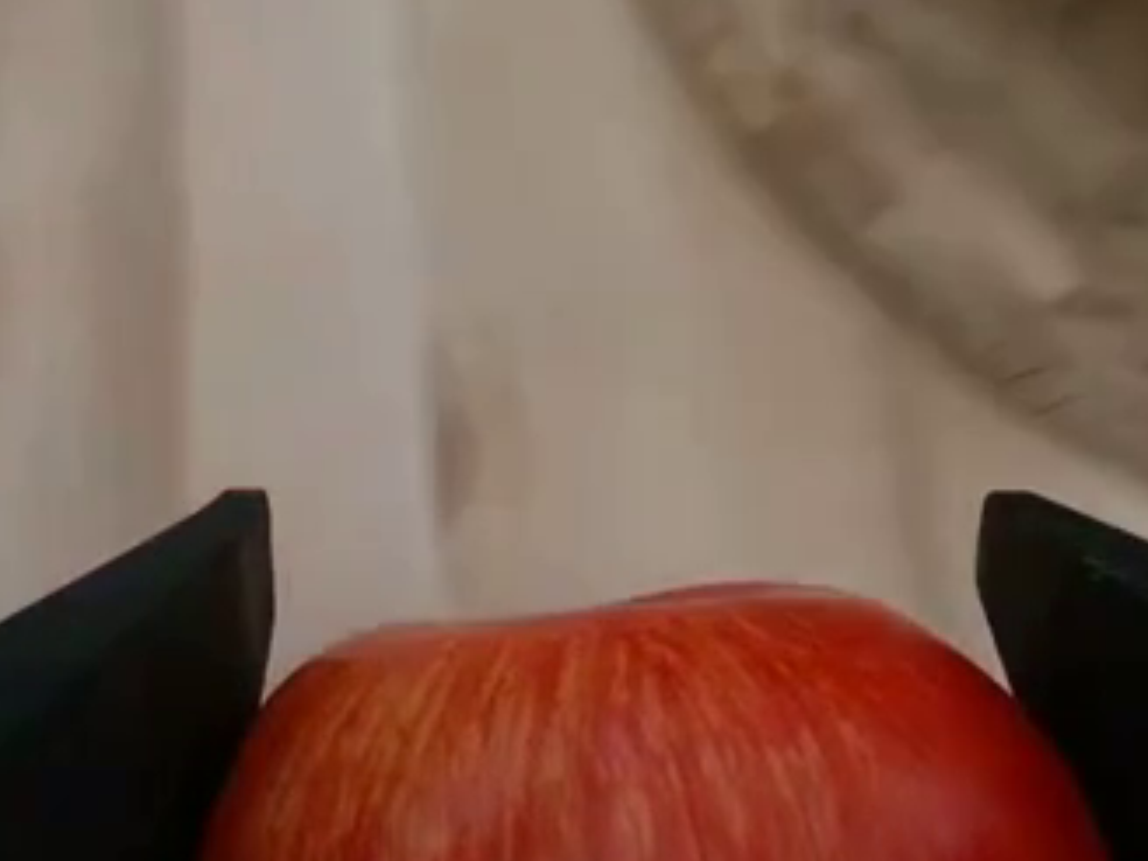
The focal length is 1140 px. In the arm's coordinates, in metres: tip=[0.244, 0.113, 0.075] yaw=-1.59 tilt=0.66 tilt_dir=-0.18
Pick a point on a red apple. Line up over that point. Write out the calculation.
Red apple: at (652, 771)
Spot straight below the gripper: (535, 601)
Offset right in the picture ≈ -0.007 m, ignoring height (the point only appears right of the landing spot because of the viewpoint)
Offset up in the picture ≈ -0.019 m
Picture right, in the arm's axes = (cos(yaw), sin(yaw)) = (cos(-1.59), sin(-1.59)) = (-0.019, -1.000)
Picture up, in the arm's axes = (-sin(yaw), cos(yaw)) = (1.000, -0.019)
Move = offset right * picture right + offset up * picture up = -0.007 * (-0.019, -1.000) + (-0.019) * (1.000, -0.019) = (-0.019, 0.007) m
Goal = tip + move = (0.244, 0.113) + (-0.019, 0.007) = (0.225, 0.120) m
Distance to move = sqrt((-0.019)^2 + 0.007^2) = 0.02025 m
Lined up already (within 0.02 m)? 0.02025 >= 0.02, so no
